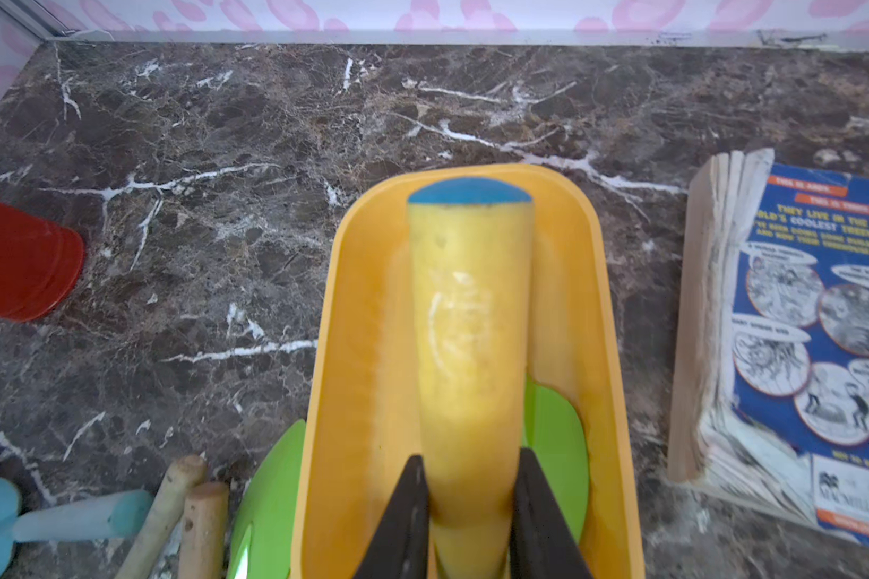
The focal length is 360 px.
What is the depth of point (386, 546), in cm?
6.6
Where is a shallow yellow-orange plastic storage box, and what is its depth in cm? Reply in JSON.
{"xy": [363, 405], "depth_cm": 23.9}
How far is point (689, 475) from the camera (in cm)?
19.1
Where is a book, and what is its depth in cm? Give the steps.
Pixel: (820, 420)
Edge pixels: (819, 528), (847, 174)
Size in pixels = sqrt((847 - 819)^2 + (528 - 174)^2) = 355 px
Real size ≈ 19.6 cm
Depth = focal length * real size / size in pixels = 360 * 19.6 / 355 = 19.9 cm
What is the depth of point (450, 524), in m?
0.078
